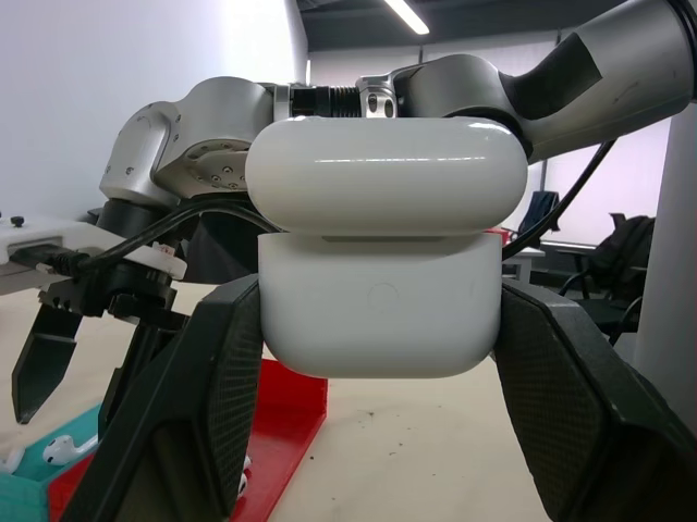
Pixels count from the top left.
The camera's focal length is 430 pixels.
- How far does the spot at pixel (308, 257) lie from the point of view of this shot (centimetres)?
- The depth is 8.6 cm.
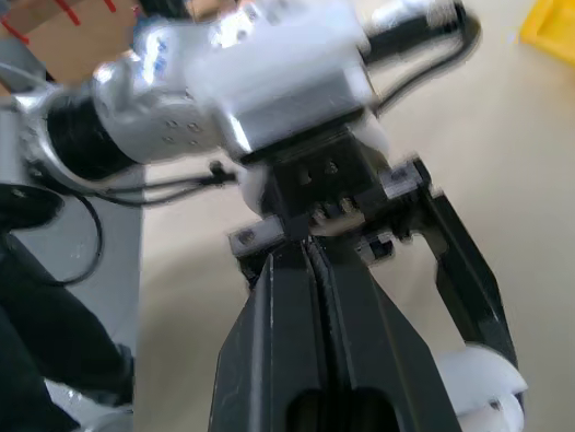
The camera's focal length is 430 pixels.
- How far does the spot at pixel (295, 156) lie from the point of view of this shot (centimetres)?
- The depth is 14.1 cm.
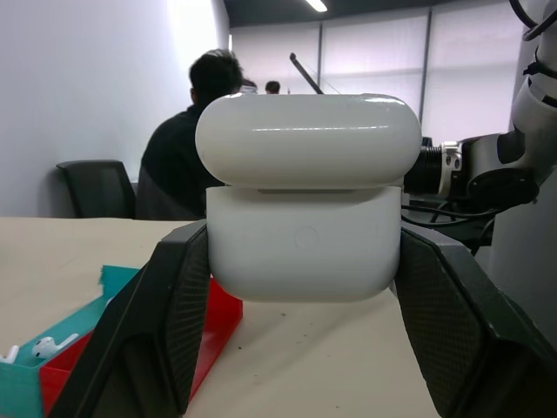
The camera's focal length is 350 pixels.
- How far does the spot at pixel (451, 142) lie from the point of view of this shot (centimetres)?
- The depth is 38.5 cm.
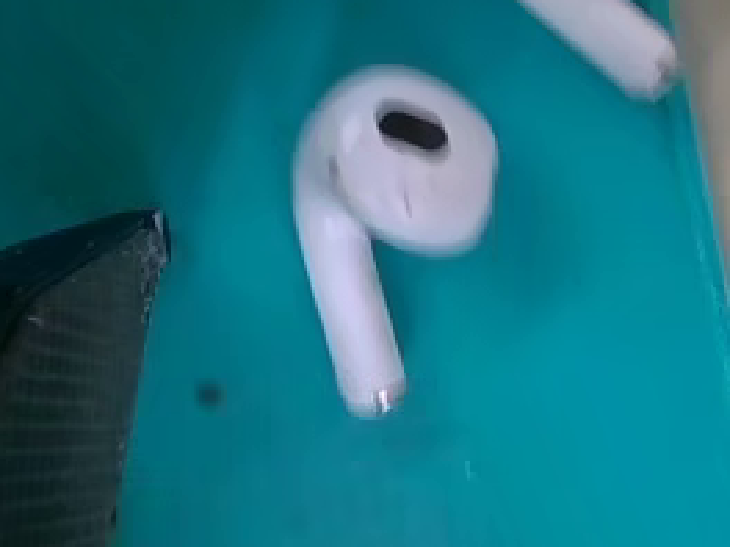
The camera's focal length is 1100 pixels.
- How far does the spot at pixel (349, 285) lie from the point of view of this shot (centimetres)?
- The depth is 11.7 cm.
